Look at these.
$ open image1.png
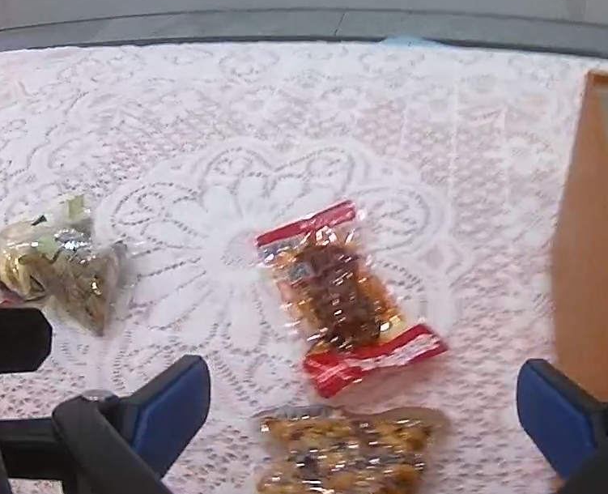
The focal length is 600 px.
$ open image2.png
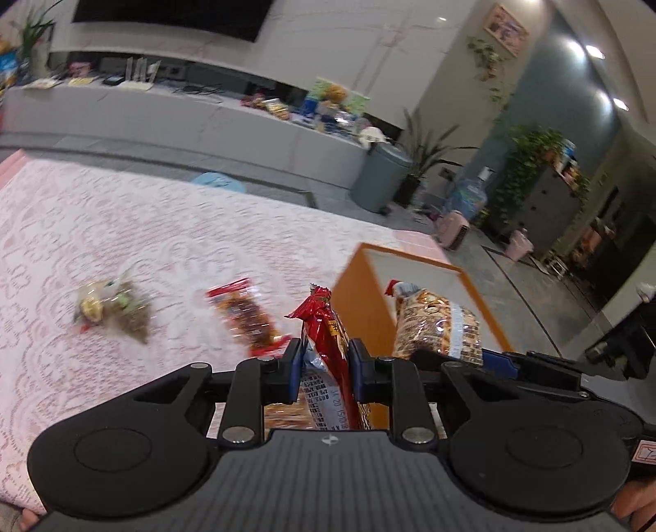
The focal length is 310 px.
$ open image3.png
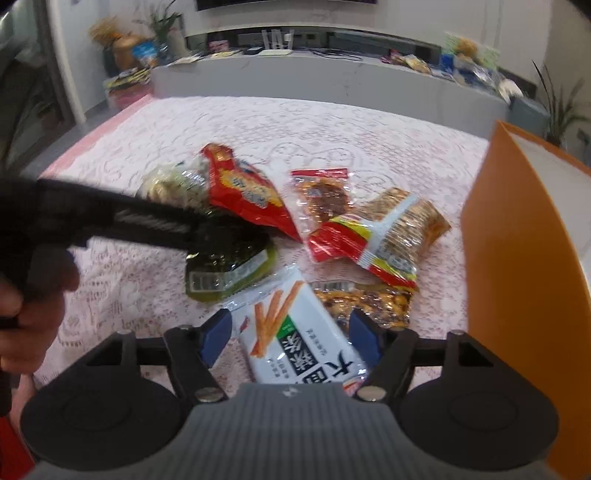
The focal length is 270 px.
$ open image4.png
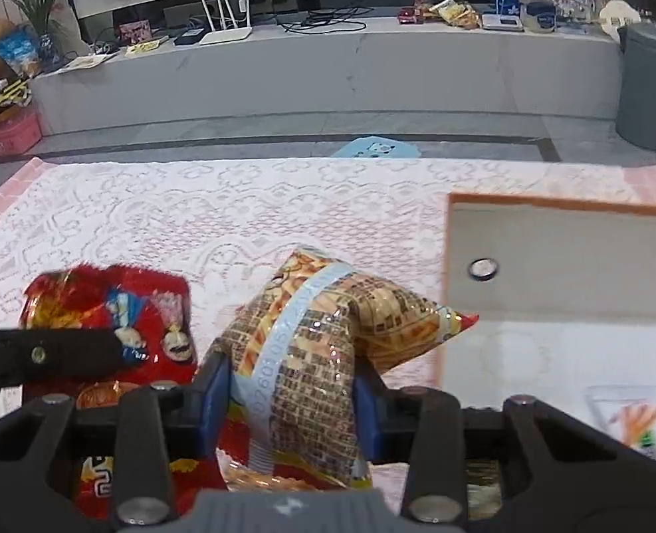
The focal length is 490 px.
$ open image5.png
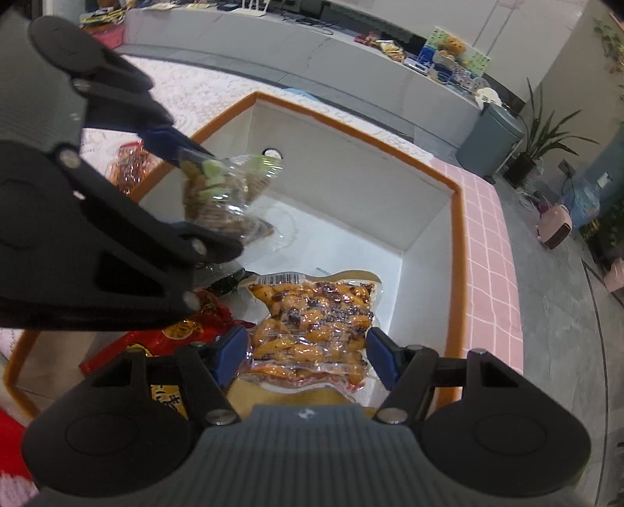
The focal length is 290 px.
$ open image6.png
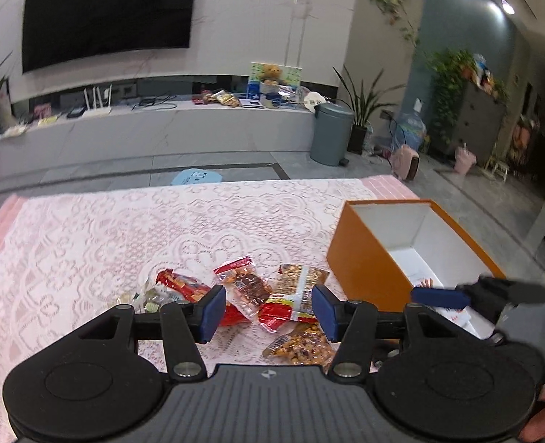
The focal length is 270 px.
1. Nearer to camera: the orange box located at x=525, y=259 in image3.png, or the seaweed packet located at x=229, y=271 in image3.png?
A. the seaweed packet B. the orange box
B.
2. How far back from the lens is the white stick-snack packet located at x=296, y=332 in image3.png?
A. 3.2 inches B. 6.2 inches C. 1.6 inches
B.
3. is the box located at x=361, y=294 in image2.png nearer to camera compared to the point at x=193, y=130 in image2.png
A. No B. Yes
B.
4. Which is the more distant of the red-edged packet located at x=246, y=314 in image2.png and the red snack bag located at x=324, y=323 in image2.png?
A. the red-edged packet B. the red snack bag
A.
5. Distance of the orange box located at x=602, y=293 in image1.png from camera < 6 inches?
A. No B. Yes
A.
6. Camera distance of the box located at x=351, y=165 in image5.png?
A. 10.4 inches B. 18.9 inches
A.
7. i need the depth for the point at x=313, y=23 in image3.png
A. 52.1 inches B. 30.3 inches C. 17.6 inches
A.
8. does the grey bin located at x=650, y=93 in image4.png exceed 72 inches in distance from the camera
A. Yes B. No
B.
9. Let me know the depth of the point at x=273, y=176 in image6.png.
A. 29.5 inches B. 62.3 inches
B.
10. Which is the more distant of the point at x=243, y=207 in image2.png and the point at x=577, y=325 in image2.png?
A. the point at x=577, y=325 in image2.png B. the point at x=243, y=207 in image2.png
A.
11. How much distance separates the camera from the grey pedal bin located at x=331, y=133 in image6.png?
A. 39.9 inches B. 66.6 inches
B.
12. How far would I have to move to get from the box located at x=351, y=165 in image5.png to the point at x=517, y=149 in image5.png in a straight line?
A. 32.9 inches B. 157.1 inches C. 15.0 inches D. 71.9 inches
D.
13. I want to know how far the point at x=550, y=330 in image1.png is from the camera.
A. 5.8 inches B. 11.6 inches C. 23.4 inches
B.
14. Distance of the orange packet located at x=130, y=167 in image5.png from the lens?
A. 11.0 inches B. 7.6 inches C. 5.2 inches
A.
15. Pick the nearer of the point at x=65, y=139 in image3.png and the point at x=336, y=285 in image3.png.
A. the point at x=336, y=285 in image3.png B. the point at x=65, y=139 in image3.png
A.
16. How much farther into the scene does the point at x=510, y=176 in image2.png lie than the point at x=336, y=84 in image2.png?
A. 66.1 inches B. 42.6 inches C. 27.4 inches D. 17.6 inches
C.
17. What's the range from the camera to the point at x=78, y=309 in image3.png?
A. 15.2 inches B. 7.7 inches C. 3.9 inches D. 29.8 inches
B.
